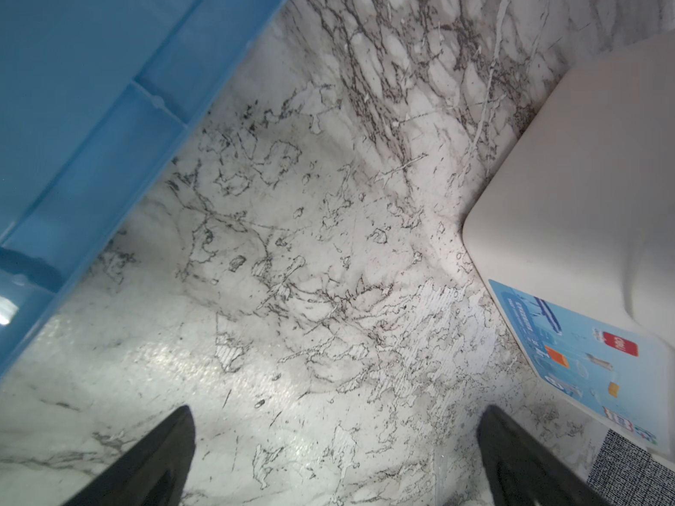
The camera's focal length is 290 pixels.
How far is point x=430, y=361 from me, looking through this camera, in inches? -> ~9.4 inches
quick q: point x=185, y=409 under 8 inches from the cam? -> yes
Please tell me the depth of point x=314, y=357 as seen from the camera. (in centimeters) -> ~17.9 centimeters
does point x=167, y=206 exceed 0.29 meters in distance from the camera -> no
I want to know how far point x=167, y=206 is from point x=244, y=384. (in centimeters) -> ~9.6 centimeters
